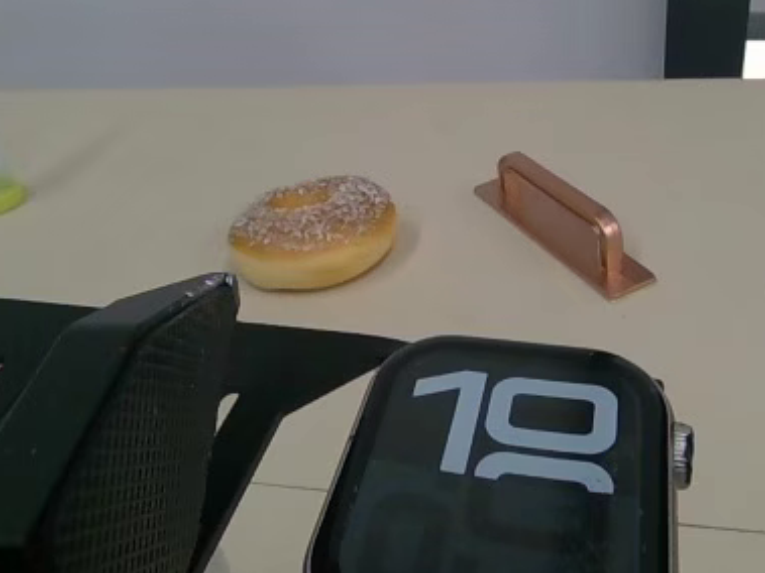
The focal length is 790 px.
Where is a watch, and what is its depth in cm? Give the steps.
Pixel: (493, 549)
Opposite edges: (325, 502), (675, 536)
Apparent size = √((675 - 325)² + (536 - 502)²) = 352 px
Actual size ≈ 3.6 cm
Depth = focal length · actual size / apparent size = 790 · 3.6 / 352 = 8.1 cm
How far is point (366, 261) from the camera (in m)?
0.419
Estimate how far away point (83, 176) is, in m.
0.560
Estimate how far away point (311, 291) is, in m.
0.420
